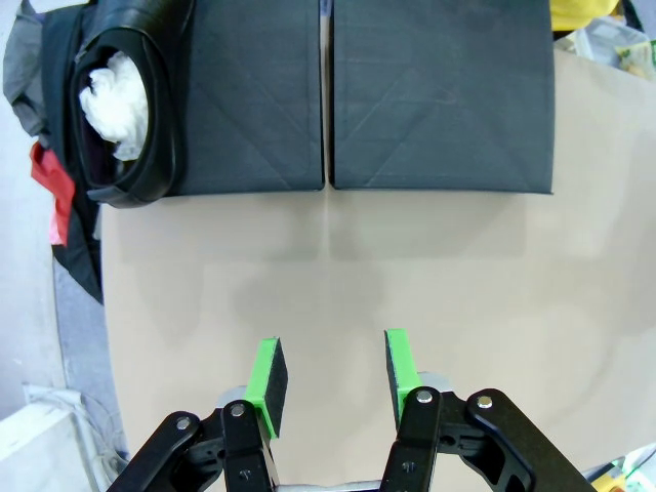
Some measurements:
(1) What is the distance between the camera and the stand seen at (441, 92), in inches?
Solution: The stand seen at (441, 92) appears at a camera distance of 11.6 in.
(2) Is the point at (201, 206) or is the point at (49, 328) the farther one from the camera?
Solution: Of the point at (201, 206) and the point at (49, 328), the more remote from the camera is the point at (49, 328).
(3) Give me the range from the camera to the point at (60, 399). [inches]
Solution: The z-distance from the camera to the point at (60, 399) is 49.4 in.
